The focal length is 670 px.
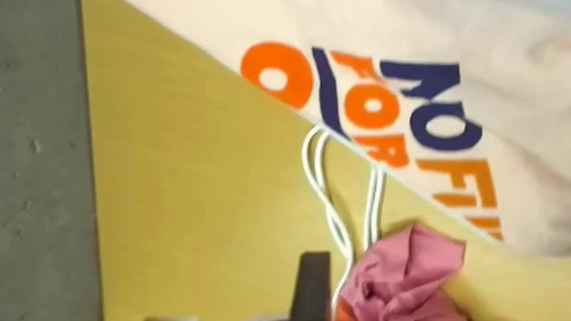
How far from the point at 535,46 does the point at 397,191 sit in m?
0.278

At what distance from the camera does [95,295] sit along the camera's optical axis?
2.782ft

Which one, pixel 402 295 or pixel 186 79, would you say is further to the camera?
pixel 186 79

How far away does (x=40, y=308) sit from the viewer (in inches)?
30.40

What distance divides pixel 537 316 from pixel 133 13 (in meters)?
0.483

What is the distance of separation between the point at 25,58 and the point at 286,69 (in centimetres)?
36.3

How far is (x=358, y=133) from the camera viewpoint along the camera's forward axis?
39.7 cm

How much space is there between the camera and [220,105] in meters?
0.676

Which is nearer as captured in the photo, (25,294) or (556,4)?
(556,4)

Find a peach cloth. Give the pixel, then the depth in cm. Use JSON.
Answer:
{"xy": [512, 98], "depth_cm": 33.9}

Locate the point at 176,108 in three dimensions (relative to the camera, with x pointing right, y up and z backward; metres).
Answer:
(-0.109, 0.051, -0.707)

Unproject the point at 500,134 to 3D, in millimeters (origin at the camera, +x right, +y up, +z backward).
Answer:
(114, 14, -347)

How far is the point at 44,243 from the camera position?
75.5 cm

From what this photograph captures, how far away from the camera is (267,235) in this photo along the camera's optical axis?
0.694 m

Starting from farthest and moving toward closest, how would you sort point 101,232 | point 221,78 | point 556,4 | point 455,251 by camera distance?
1. point 101,232
2. point 221,78
3. point 455,251
4. point 556,4

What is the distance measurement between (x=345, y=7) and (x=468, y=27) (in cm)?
7.5

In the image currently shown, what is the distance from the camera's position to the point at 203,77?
2.215 ft

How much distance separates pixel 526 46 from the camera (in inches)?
13.05
